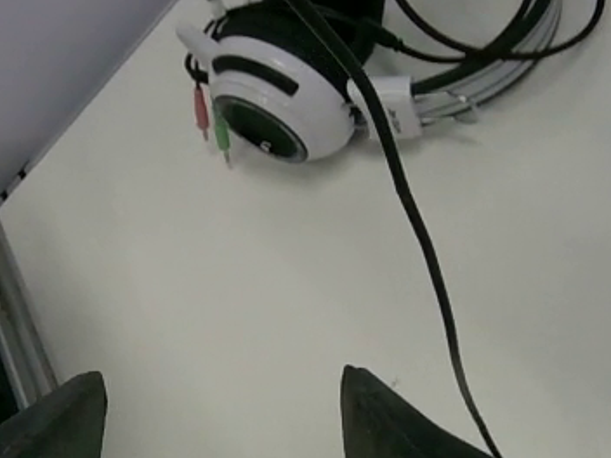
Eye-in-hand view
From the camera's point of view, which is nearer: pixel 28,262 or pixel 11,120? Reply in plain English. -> In this photo, of pixel 28,262 and pixel 11,120, the one closer to the camera is pixel 28,262.
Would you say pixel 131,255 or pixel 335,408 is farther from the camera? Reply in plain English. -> Of pixel 131,255 and pixel 335,408, the camera is farther from pixel 131,255.
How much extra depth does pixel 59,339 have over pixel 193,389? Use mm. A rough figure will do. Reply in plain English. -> Along the optical axis, pixel 59,339 is offset behind pixel 193,389 by 92 mm.
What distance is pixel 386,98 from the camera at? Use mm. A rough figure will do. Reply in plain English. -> In camera coordinates, pixel 386,98 has a depth of 380 mm.
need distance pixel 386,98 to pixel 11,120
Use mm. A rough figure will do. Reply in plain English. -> The Euclidean distance from pixel 386,98 to pixel 11,120 measures 460 mm.
